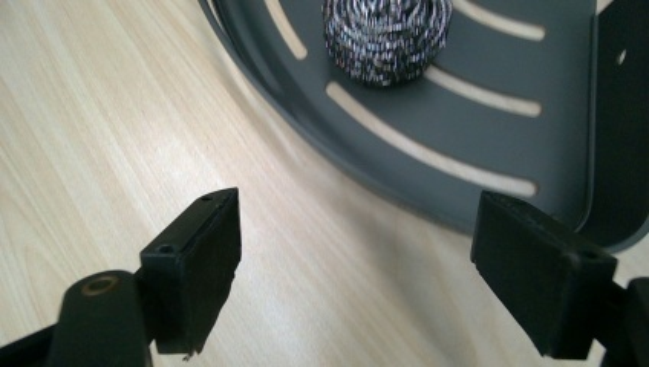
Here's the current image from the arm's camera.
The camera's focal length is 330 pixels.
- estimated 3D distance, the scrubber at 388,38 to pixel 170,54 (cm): 13
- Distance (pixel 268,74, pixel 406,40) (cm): 8
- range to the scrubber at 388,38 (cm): 14
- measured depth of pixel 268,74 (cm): 19
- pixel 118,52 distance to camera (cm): 20
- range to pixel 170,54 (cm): 20
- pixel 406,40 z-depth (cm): 14
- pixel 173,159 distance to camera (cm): 19
